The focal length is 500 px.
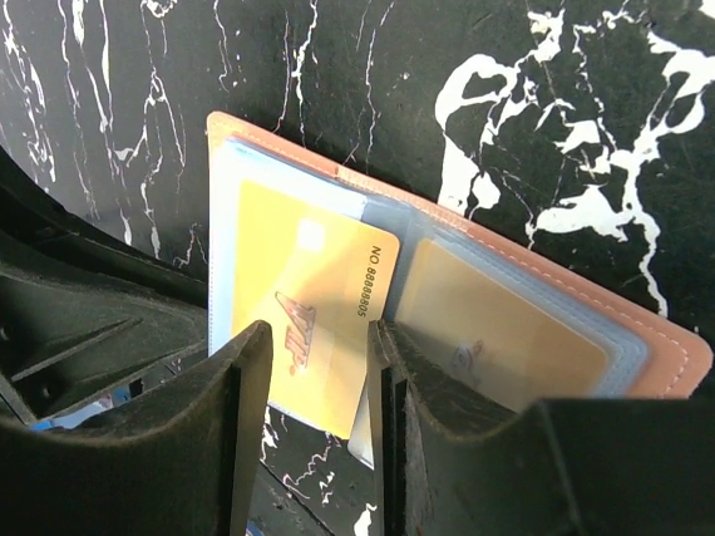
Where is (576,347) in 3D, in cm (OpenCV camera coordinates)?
(4.9, 1.8, 11.1)

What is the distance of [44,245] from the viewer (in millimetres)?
189

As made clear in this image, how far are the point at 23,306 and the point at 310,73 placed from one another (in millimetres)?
133

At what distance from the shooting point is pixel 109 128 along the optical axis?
25.0cm

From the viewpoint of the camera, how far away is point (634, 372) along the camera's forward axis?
10.5 centimetres

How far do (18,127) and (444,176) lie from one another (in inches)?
14.17

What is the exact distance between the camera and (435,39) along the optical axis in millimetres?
118

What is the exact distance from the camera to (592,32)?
9.6 cm

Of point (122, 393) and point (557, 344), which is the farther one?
point (122, 393)

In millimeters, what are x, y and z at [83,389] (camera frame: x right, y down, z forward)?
(-110, 49, 194)

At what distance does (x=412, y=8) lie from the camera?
0.392ft

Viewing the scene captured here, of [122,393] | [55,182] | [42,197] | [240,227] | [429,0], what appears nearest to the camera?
[429,0]

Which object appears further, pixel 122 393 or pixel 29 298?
pixel 122 393

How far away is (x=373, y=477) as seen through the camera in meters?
0.194

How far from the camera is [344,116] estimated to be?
0.144m

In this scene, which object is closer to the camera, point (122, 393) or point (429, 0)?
point (429, 0)

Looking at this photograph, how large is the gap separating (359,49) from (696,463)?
0.412 feet

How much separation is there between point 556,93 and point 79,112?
10.31 inches

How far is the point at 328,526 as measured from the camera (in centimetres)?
23.2

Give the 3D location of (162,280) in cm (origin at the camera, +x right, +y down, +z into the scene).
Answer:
(-8.3, 0.5, 20.8)

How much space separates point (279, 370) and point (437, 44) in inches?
4.66

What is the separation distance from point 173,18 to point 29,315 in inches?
4.84

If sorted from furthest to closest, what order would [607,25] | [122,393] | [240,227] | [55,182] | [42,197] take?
[122,393] > [55,182] > [42,197] > [240,227] > [607,25]
